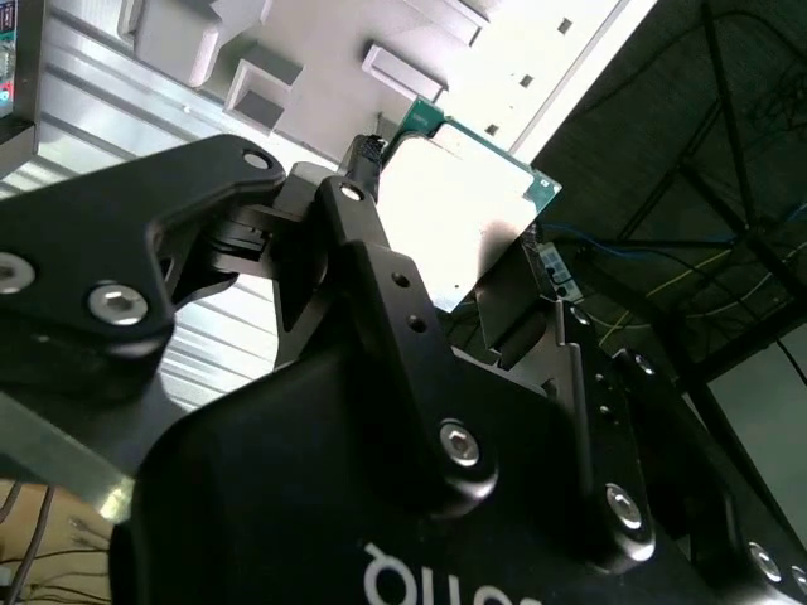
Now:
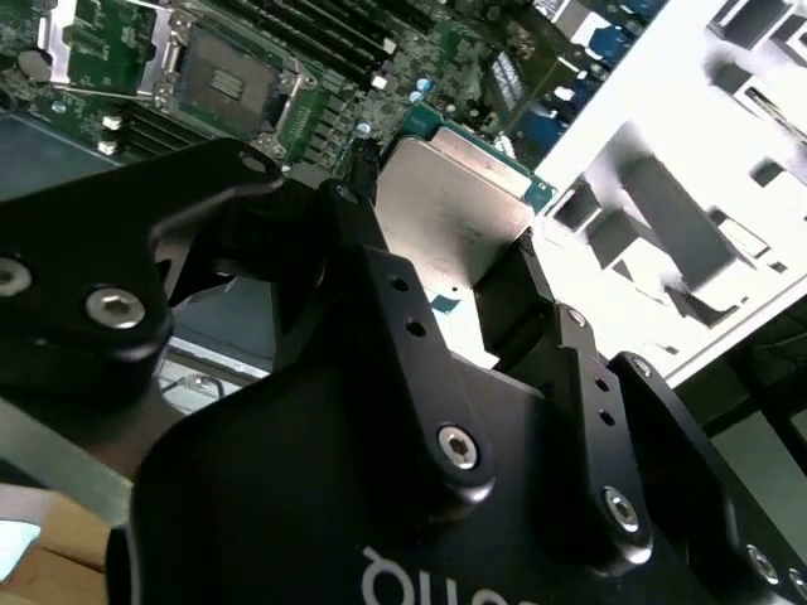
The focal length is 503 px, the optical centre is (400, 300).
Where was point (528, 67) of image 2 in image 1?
out of view
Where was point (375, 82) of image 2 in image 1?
out of view
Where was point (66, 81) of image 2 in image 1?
out of view
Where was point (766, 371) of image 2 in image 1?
[700, 343]
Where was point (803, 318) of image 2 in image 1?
[733, 285]
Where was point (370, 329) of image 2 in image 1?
on the gripper
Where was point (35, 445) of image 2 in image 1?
on the gripper
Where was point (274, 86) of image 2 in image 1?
out of view
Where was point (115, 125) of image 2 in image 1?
out of view
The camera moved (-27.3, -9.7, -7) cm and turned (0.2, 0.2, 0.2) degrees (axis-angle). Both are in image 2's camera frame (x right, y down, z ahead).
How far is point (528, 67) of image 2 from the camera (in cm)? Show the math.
In image 1: out of view, so can't triangulate
Depth ≈ 24.7 cm
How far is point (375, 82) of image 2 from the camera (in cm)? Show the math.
In image 1: out of view, so can't triangulate
Depth ≈ 31.0 cm
